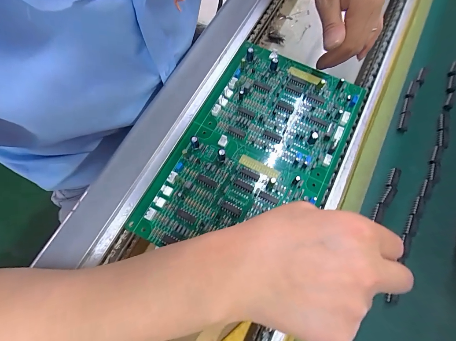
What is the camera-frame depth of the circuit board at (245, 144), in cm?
24.5
